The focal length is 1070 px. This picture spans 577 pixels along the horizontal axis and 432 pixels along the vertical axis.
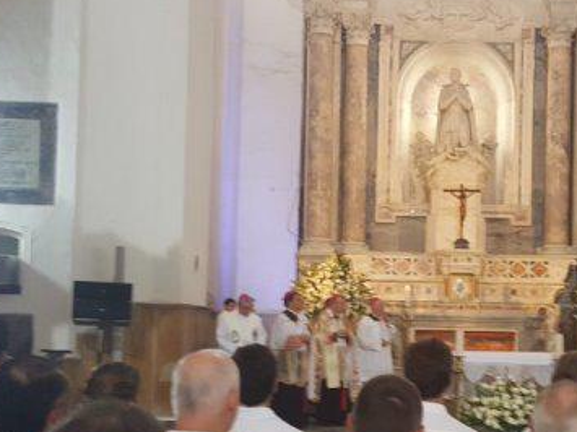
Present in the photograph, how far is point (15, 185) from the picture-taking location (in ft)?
39.5

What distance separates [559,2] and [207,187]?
7.61 meters

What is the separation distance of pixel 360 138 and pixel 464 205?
7.40 feet

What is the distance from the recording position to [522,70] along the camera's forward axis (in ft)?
60.4

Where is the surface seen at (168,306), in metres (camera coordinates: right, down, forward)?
(-1.35, 1.02, 12.20)

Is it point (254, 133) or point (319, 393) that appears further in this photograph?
point (254, 133)

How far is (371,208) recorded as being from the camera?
18.6 metres

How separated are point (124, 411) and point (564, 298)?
15.0 m

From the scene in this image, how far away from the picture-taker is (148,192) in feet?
40.9

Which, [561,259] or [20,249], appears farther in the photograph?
[561,259]

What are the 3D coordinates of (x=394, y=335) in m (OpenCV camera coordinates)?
(1.40, 1.59, 14.14)

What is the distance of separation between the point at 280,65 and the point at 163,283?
7.67 metres

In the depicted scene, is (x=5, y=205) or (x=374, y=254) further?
(x=374, y=254)

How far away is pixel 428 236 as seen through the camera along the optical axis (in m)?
17.7

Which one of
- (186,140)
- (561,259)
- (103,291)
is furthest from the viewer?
(561,259)

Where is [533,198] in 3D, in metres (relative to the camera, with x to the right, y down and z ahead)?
(4.25, -0.30, 18.32)

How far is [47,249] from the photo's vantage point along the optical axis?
11977 mm

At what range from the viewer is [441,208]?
17.5 meters

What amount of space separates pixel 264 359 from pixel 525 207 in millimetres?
14111

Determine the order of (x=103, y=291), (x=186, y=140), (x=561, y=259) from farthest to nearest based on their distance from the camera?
(x=561, y=259), (x=186, y=140), (x=103, y=291)

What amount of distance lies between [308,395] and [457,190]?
541 cm

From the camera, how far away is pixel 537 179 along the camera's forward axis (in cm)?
1837

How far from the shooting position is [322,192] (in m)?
17.8
